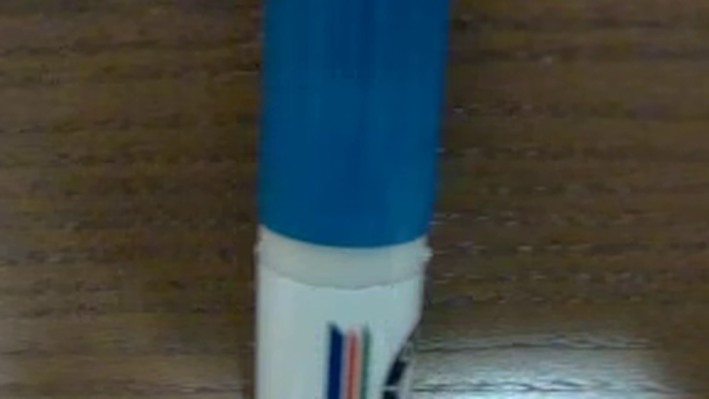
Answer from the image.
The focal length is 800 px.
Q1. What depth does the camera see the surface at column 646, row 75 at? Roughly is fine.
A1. Around 8 cm.

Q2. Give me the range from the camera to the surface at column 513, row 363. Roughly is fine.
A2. Around 9 cm.

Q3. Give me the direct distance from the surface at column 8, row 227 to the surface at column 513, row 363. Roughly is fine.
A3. Around 6 cm.

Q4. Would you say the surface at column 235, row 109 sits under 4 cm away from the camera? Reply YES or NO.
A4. NO.

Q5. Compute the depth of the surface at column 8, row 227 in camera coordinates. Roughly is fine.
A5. Around 8 cm.

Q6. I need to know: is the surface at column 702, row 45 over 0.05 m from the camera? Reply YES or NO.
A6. YES.

